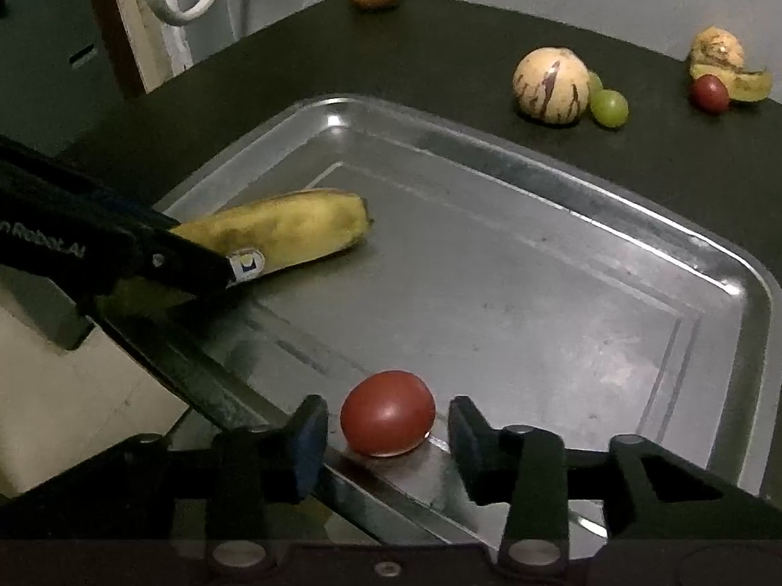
(1) Could you tell me the width of the red tomato seen at x=387, y=414 in cm? Digits only.
Solution: 3.0
(2) The red tomato seen at x=387, y=414 or the green grape seen at x=608, y=104: which one is nearer the camera?
Solution: red tomato
(3) Depth to the yellow banana seen at x=746, y=86, please. (in cm) Digits only.
Solution: 35.8
